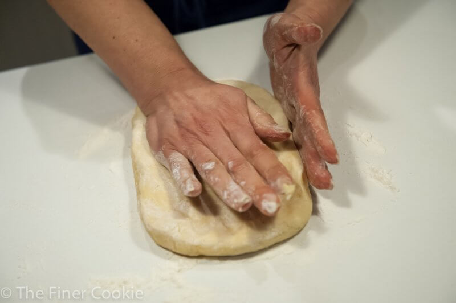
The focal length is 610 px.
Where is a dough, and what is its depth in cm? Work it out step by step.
Pixel: (207, 208)
Opposite edges: (138, 201), (309, 196)
Apparent size = √((309 − 138)² + (201 − 196)²) = 171 px
Actual size ≈ 18.5 cm
Depth = focal length × actual size / apparent size = 610 × 18.5 / 171 = 66.0 cm
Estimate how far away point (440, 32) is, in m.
0.849
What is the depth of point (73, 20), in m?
0.778
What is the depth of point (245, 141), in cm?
66.6
